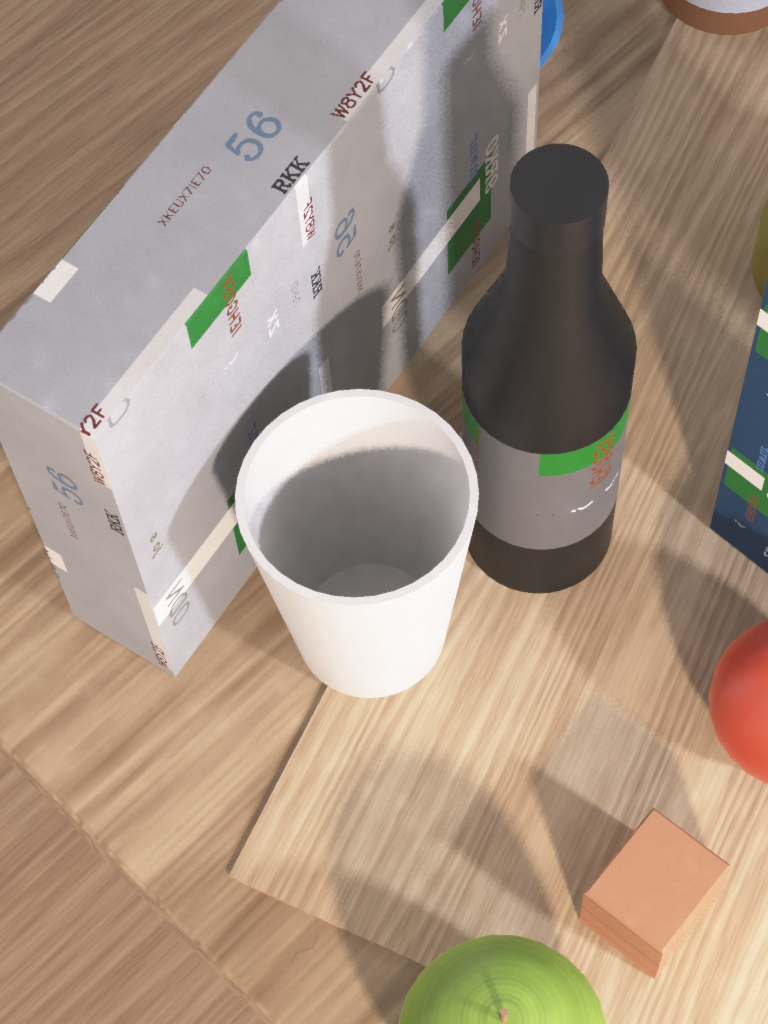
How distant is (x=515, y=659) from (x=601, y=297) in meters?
0.185

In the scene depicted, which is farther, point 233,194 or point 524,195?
point 233,194

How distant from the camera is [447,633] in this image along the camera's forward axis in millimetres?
804

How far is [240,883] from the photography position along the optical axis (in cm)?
76.4

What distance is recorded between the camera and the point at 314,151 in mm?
678

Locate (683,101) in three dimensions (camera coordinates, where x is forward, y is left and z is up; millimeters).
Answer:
(918, -134, 184)

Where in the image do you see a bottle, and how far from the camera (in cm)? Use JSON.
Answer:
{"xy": [548, 382], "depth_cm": 67.6}

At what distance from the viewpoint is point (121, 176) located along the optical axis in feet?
5.746

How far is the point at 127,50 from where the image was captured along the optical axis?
181.4cm

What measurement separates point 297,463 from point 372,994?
195 mm

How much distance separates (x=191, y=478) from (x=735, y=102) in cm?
34.7

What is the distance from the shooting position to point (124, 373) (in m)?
0.641

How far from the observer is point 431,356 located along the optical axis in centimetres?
86.5

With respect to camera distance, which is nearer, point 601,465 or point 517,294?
point 517,294

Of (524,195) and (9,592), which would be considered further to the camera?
(9,592)

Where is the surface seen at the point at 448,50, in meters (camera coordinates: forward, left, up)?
(0.729, -0.023, 0.164)

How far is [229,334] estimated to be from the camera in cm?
68.2

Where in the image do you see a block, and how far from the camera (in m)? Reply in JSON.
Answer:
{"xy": [653, 892], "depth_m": 0.717}

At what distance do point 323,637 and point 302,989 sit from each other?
13.1 cm
